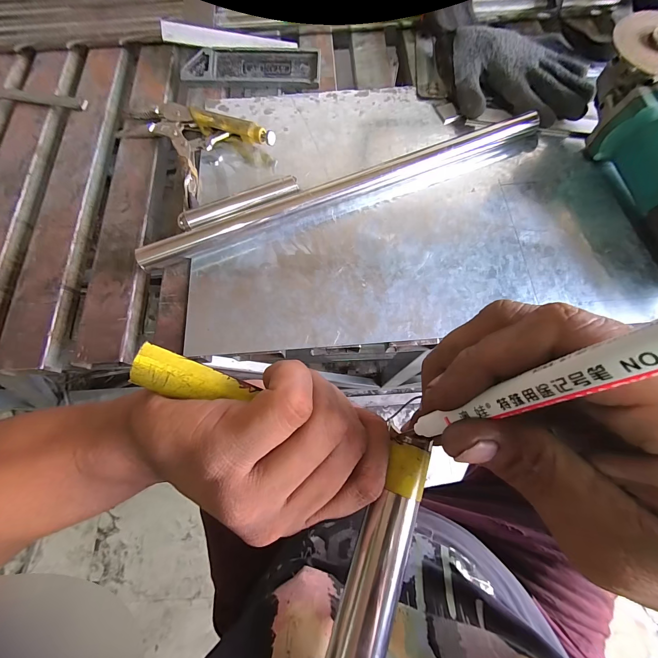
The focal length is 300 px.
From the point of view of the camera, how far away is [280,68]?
1.275 feet

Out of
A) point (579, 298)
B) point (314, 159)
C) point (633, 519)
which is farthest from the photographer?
point (314, 159)

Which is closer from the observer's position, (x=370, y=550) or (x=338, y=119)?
(x=370, y=550)

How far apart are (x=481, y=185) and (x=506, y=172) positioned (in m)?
0.037

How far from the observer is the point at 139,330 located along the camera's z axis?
1.014ft

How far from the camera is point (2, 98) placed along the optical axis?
39.0cm

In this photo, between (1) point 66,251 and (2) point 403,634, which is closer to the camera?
(2) point 403,634

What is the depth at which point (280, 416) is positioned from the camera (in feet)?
0.371

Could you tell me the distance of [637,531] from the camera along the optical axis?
3.50 inches

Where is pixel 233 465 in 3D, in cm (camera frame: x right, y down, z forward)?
(-3.8, 5.4, 11.7)

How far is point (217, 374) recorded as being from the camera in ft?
0.466

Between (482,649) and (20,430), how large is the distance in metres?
0.362

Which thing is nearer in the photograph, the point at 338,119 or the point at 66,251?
the point at 66,251

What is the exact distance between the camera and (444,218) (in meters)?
0.323

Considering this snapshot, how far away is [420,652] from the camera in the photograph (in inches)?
9.44

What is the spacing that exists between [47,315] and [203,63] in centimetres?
36.2

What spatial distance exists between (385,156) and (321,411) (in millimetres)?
337

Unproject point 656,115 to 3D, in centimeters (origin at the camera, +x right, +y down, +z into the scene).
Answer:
(30.8, -20.1, 27.9)

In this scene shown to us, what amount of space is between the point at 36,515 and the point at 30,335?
0.678ft

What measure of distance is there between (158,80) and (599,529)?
1.947 feet

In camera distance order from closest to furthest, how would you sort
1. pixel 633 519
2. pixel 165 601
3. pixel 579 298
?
pixel 633 519
pixel 579 298
pixel 165 601

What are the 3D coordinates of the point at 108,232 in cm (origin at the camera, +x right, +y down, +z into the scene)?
(-24.2, -10.5, 32.5)

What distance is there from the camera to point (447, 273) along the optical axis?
305mm
